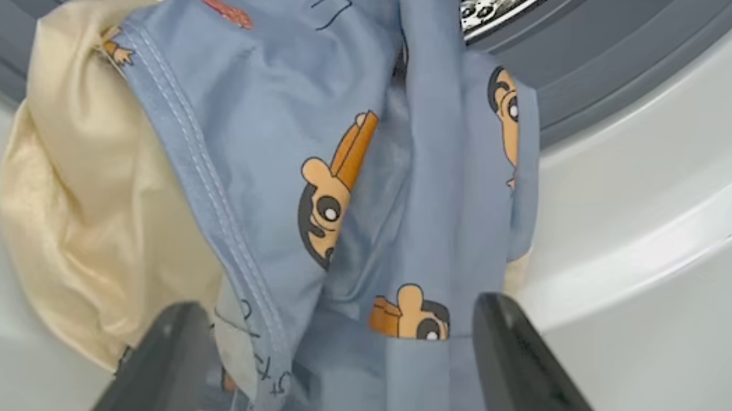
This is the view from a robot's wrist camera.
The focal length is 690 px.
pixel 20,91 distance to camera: 191 millimetres
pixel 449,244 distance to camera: 192 millimetres
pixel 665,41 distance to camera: 221 millimetres
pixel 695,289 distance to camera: 280 millimetres
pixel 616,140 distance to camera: 248 millimetres
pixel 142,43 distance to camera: 174 millimetres
